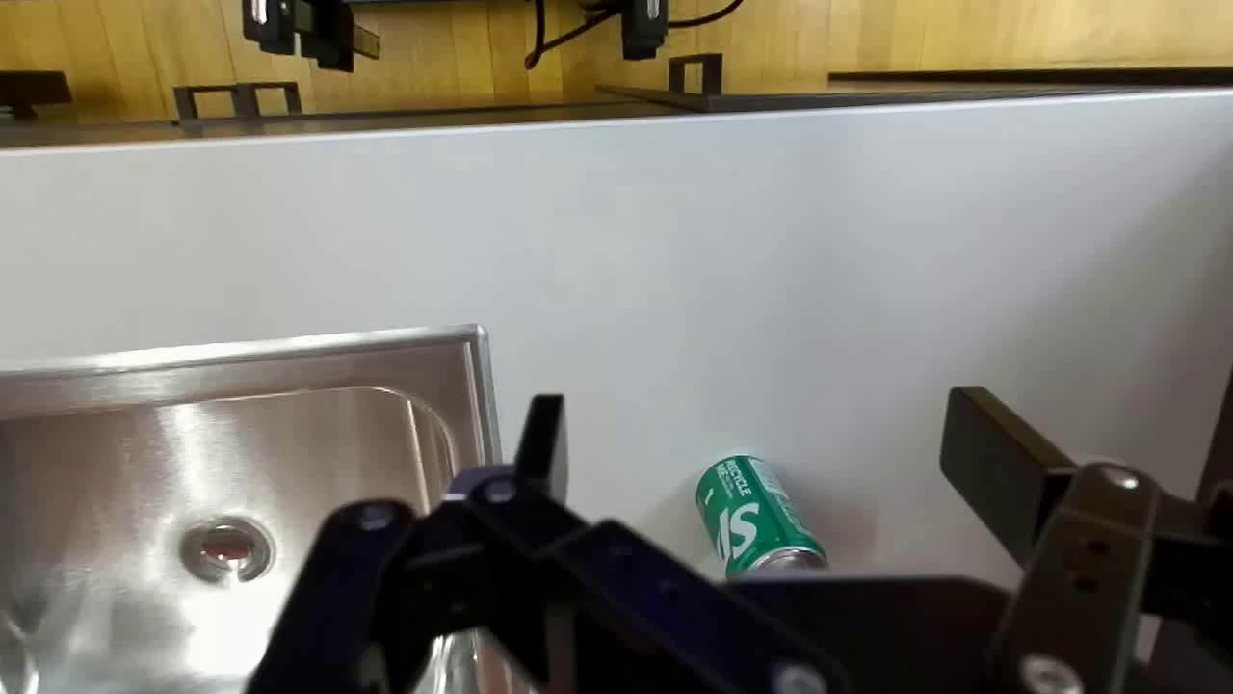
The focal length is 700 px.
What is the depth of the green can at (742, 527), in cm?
42.6
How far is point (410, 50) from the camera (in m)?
1.218
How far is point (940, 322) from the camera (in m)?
0.458
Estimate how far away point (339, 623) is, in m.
0.085
